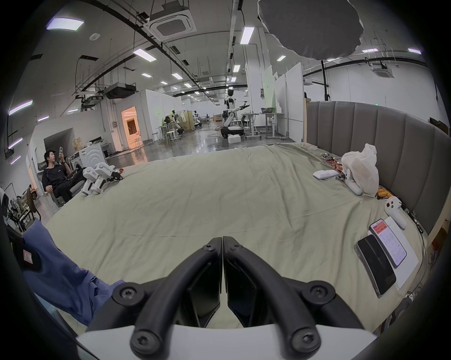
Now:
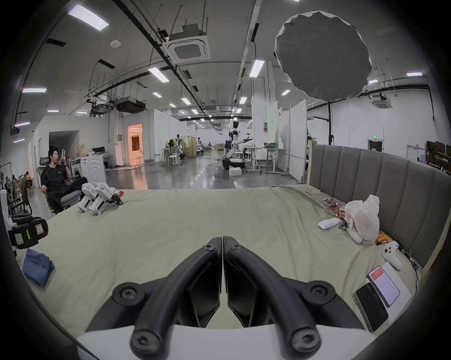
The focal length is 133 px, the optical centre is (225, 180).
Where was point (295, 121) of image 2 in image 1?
[291, 84]
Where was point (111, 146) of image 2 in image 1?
[107, 134]
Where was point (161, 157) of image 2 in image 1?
[159, 135]
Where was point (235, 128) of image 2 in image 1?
[230, 96]
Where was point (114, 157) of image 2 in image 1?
[112, 144]
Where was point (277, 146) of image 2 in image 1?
[274, 110]
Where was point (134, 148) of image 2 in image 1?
[131, 132]
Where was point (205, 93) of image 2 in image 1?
[196, 65]
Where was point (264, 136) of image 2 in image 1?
[261, 101]
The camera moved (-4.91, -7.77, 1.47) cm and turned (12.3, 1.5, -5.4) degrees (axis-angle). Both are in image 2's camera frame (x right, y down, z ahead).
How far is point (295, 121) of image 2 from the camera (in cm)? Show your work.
Match in image 1: (291, 84)
Lens distortion: too large to triangulate
Depth by eye ≈ 267.5 cm
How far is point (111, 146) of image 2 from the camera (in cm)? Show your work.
Match in image 1: (107, 134)
Lens distortion: too large to triangulate
Depth by eye ≈ 520.6 cm
